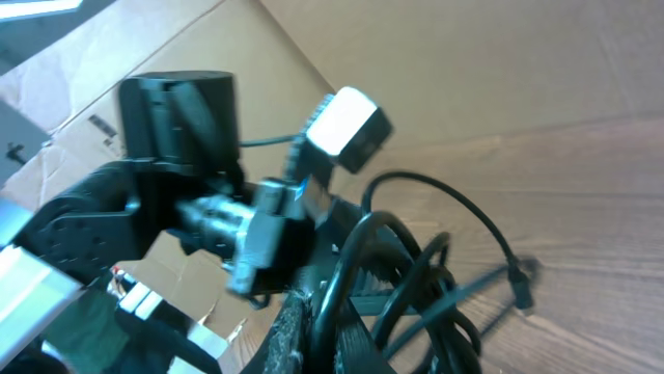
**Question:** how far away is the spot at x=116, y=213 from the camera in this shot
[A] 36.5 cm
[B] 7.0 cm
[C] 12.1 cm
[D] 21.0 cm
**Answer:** [D]

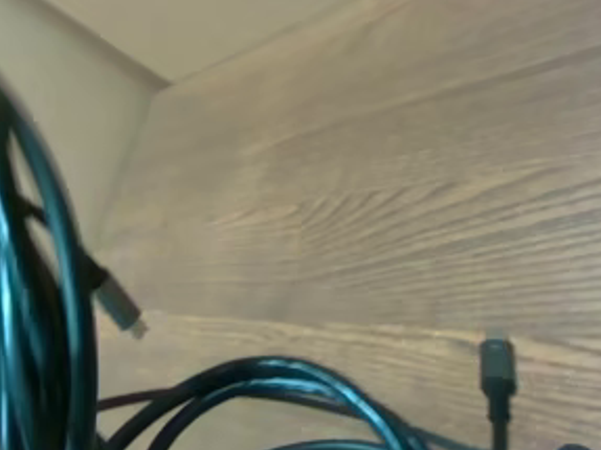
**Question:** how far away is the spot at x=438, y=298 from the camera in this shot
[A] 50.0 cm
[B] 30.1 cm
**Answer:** [A]

